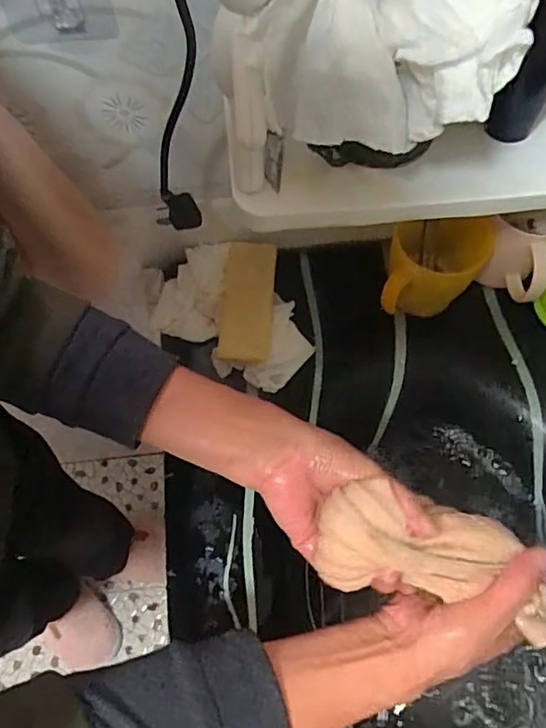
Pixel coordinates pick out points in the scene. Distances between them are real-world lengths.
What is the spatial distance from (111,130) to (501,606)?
18.00 inches

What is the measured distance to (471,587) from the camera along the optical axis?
0.38 m

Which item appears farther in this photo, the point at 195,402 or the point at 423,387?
the point at 423,387

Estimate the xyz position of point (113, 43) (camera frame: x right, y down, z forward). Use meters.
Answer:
(-0.108, -0.216, 0.369)

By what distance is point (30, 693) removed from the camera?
1.029 ft

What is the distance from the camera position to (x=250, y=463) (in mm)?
399

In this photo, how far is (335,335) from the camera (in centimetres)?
60.0

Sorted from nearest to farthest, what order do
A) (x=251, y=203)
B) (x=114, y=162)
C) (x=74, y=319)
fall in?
(x=251, y=203) < (x=74, y=319) < (x=114, y=162)

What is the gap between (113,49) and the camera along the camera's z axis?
374 millimetres

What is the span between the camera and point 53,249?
1.585ft

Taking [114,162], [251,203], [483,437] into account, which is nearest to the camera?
[251,203]

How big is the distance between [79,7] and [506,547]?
457 millimetres

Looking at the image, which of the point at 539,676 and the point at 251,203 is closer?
the point at 251,203

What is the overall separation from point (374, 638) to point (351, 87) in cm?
34.9

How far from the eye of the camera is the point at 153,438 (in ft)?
1.31

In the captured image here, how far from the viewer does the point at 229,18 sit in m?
0.29

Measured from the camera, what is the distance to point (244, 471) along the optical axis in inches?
15.65

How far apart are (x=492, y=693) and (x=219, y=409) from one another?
358 mm

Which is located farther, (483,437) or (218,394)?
(483,437)

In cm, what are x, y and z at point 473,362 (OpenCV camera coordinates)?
(20.2, -0.1, 55.3)

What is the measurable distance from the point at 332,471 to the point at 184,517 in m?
0.20

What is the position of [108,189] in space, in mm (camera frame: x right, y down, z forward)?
(-147, -157, 492)

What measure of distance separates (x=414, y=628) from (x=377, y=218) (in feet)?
0.92
